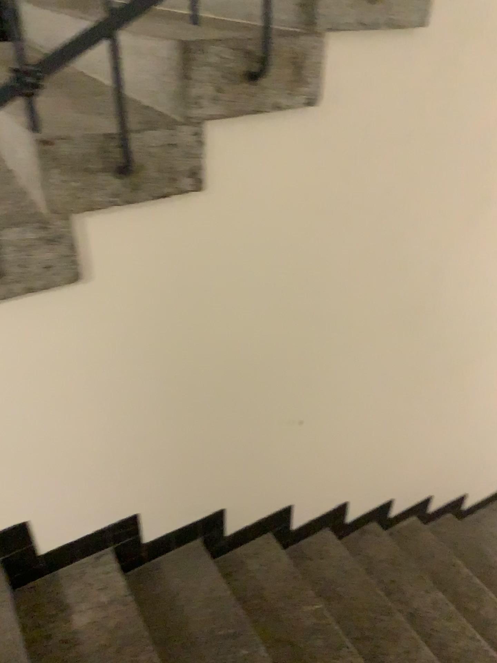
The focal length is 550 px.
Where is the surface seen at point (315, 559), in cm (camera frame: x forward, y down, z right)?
(220, 94, 27)

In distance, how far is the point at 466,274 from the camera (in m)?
1.99

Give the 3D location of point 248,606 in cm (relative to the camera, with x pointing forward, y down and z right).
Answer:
(185, 95, 0)

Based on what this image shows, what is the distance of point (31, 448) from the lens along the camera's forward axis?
1383 millimetres

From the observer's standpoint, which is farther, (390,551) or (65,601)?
(390,551)

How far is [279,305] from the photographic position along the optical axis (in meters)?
1.57

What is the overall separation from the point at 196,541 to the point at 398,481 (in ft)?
3.55

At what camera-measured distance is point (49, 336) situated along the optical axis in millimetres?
1248

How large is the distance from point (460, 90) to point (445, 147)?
15cm

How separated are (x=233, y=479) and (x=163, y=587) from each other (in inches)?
15.8

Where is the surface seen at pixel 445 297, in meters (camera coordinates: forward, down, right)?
(1.99, -0.10, 0.72)

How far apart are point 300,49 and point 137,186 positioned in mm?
469

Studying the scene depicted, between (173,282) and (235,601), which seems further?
(235,601)

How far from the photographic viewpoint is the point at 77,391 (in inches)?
53.7

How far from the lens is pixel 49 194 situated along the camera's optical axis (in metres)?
1.06

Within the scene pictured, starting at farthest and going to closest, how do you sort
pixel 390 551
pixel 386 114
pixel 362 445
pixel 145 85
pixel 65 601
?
pixel 390 551 → pixel 362 445 → pixel 65 601 → pixel 386 114 → pixel 145 85

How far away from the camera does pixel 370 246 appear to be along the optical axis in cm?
165

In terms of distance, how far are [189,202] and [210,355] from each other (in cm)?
46

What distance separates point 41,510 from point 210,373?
0.59 meters

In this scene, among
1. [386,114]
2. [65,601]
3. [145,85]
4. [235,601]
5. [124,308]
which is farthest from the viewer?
[235,601]

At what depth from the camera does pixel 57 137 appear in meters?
1.08

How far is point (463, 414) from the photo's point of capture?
2.55m

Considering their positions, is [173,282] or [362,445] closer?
[173,282]
